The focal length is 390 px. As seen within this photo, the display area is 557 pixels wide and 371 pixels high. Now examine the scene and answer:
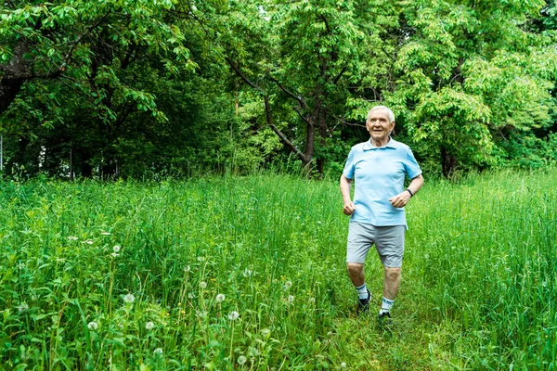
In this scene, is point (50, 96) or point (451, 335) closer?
point (451, 335)

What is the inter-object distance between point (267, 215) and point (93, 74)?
933 centimetres

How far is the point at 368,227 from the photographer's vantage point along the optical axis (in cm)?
344

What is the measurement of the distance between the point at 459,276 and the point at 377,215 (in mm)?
1268

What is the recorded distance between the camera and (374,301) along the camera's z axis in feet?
13.6

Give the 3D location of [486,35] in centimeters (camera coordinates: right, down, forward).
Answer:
(749, -539, 1407)

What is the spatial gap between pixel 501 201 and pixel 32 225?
20.2 feet

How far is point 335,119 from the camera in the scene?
60.0ft

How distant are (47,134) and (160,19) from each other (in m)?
9.22

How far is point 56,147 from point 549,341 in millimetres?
17424

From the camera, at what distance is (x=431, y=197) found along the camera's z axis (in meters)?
8.57

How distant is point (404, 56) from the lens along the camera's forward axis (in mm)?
13125

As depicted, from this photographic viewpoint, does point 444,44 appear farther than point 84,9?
Yes

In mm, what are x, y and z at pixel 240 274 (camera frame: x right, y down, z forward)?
(-316, 745, 3289)

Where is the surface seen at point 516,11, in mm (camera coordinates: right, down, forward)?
(7873, -5755, 12938)

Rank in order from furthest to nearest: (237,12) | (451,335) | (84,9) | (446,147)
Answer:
(446,147)
(237,12)
(84,9)
(451,335)

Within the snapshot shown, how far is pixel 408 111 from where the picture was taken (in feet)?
44.8

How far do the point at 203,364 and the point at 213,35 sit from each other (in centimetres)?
891

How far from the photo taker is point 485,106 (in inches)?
468

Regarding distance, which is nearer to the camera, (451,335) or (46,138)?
(451,335)

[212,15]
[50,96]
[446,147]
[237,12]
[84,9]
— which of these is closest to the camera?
[84,9]

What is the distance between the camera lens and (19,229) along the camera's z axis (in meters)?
3.47

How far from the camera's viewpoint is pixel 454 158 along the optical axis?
15.9 m
